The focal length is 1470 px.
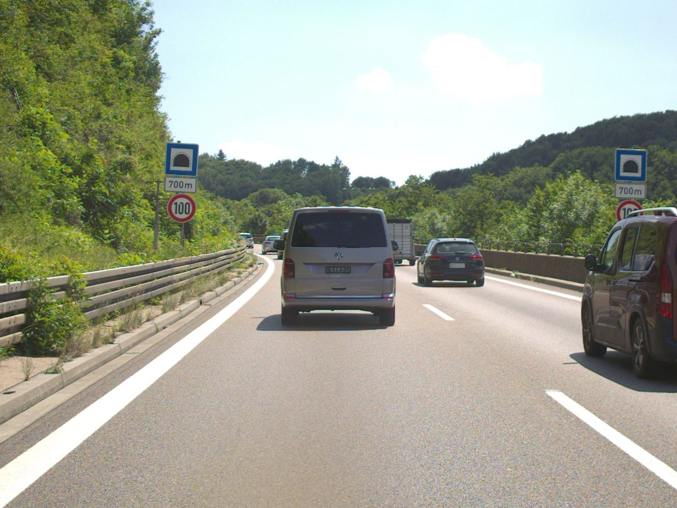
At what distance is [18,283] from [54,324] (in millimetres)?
1142

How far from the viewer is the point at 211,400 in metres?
13.2

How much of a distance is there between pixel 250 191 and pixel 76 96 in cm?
1412

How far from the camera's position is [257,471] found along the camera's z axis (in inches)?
367

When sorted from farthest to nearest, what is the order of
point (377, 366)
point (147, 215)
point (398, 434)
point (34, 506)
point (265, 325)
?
point (147, 215)
point (265, 325)
point (377, 366)
point (398, 434)
point (34, 506)

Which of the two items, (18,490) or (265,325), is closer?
(18,490)

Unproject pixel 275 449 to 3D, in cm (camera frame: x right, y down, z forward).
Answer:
(-43, 134, 1023)

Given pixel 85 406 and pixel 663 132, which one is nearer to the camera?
pixel 85 406

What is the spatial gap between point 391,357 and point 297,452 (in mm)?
7755

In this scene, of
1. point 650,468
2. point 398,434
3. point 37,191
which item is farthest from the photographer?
point 37,191

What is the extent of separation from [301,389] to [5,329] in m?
3.09

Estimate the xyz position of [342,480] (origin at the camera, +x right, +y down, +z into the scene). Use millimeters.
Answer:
(25, 1374, 9012)

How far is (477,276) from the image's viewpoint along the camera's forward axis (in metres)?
43.2

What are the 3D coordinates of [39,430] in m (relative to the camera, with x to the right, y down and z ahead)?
(-2.26, 1.32, 11.14)

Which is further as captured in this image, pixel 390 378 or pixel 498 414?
pixel 390 378

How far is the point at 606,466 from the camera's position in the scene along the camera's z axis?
9701 mm

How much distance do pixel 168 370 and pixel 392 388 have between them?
3.22m

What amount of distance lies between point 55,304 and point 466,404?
18.2 ft

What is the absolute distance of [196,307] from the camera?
26817mm

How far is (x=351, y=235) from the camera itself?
2290 centimetres

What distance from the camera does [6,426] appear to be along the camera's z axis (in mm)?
11397

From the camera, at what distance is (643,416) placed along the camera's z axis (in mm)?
12390

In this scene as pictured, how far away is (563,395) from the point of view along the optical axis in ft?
45.7
